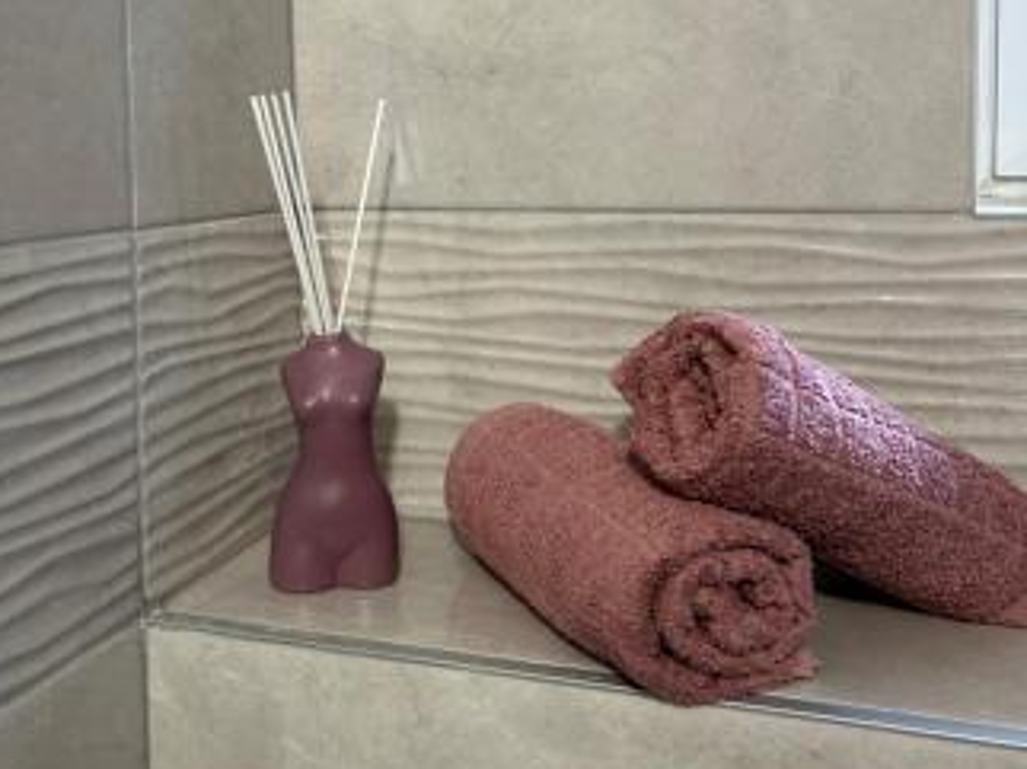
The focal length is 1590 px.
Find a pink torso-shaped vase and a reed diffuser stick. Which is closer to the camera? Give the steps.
Pink torso-shaped vase: at (333, 473), depth ≈ 92.7 cm
Reed diffuser stick: at (362, 212), depth ≈ 103.9 cm
Compare the depths: 92.7 < 103.9
Closer to the camera: pink torso-shaped vase
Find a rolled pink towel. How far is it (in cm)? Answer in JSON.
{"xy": [629, 559], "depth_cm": 78.9}
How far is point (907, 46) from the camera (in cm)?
93.6
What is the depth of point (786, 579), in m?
0.798
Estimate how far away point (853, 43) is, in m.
0.946
